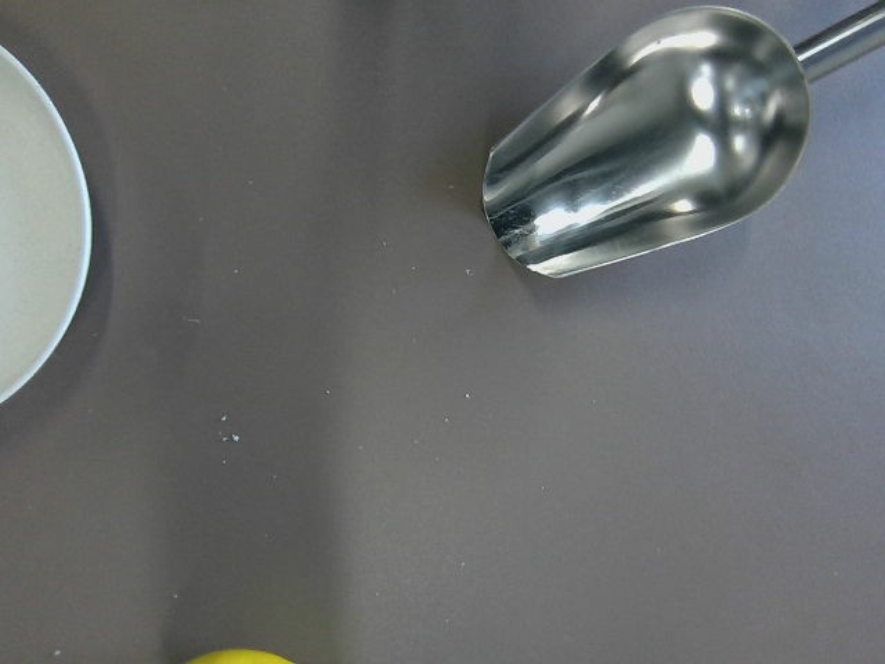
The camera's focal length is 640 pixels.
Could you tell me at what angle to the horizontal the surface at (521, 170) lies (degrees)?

18°

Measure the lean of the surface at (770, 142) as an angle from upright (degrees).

62°

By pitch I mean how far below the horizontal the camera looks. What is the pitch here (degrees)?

86°

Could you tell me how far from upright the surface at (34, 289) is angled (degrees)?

77°

